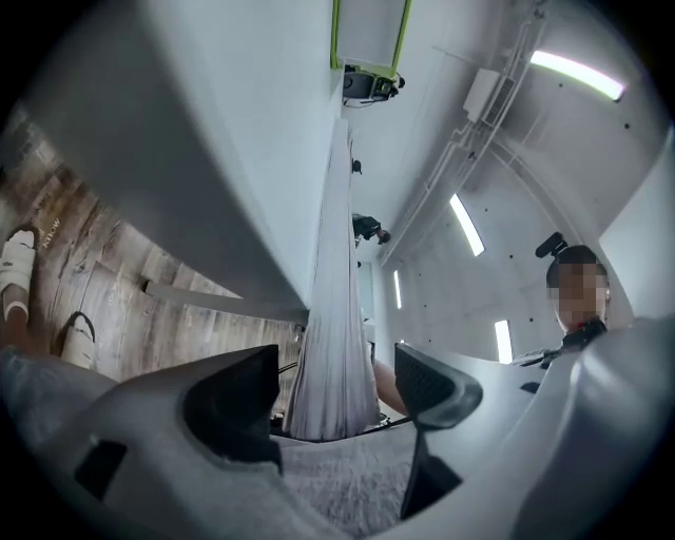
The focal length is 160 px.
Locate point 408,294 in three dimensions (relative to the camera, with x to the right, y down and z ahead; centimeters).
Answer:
(258.0, 98.4, 546.7)

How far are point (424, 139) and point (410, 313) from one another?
5.069m

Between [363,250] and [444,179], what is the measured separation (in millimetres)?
3658

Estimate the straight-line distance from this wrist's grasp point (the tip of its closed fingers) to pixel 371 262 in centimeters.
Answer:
641.8

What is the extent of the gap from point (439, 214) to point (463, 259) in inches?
46.03

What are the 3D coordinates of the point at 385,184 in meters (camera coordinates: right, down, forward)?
(1.177, -2.066, 3.575)

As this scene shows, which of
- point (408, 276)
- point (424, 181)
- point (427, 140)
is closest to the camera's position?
point (427, 140)

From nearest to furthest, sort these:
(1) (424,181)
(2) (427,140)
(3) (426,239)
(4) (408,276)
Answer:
(2) (427,140) → (1) (424,181) → (3) (426,239) → (4) (408,276)

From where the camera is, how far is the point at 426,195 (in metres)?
3.088

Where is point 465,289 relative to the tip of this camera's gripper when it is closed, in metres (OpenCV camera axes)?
(2.803, 0.426, 2.828)

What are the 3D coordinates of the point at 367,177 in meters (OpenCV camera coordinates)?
(0.709, -2.141, 3.456)

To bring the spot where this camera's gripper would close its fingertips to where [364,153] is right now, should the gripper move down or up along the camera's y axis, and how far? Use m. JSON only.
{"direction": "up", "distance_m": 2.489}

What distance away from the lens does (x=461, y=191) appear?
2.914 m

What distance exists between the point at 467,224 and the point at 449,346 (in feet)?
9.576

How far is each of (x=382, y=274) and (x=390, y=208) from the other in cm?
272.9

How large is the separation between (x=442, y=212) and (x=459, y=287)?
1.742 m

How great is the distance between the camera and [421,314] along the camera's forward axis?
4.565 m

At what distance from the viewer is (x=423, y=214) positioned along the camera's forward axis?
3950mm

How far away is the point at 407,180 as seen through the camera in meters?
3.437

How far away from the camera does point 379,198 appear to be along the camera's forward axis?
397.4 cm

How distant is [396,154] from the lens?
2.894 m

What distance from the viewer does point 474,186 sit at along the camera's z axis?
2.519 metres

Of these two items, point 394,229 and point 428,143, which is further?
point 394,229

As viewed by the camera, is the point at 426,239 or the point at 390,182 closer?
the point at 390,182

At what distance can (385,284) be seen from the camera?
19.430ft
